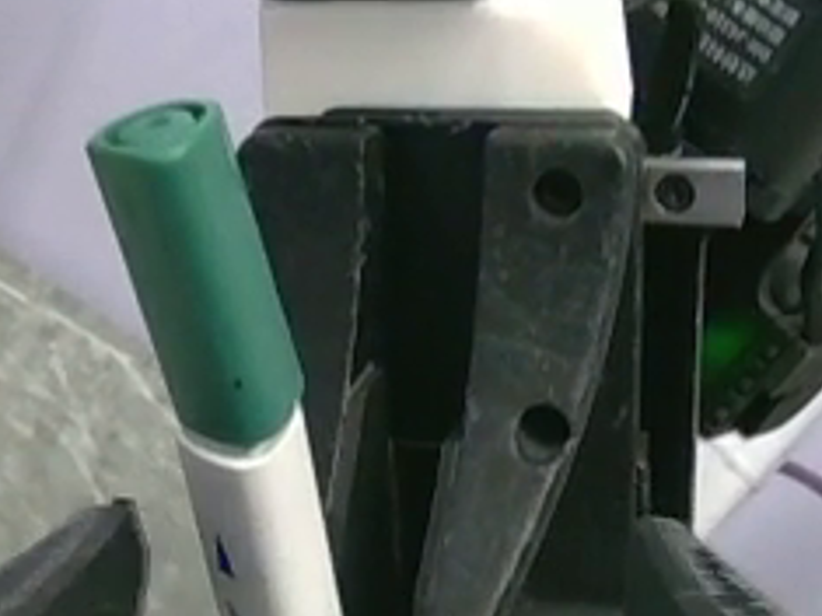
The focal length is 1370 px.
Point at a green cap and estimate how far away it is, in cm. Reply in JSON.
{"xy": [176, 194], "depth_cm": 11.3}
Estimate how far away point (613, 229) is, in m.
0.188
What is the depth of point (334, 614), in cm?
14.5
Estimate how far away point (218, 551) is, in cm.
13.6
